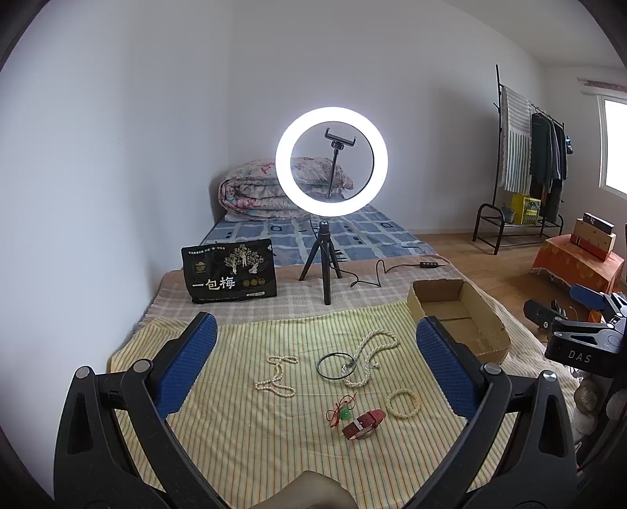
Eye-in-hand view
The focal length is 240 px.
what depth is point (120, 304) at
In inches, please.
16.0 inches.
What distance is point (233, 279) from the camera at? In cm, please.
57.9 centimeters.
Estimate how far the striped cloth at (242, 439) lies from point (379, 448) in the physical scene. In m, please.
0.197 meters.
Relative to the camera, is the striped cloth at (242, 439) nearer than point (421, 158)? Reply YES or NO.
YES.
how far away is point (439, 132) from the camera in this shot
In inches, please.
67.4 inches.
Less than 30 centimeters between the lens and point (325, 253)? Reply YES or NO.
NO.
